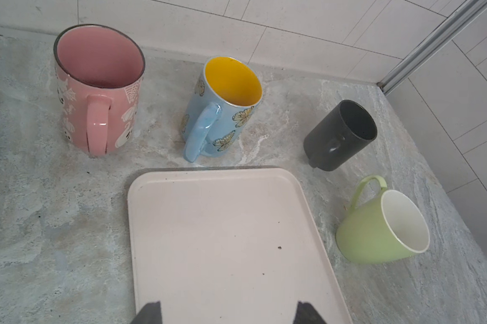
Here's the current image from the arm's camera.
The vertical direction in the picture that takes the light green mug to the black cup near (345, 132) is up.
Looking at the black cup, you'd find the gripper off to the left in this shot.
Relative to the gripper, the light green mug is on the right.
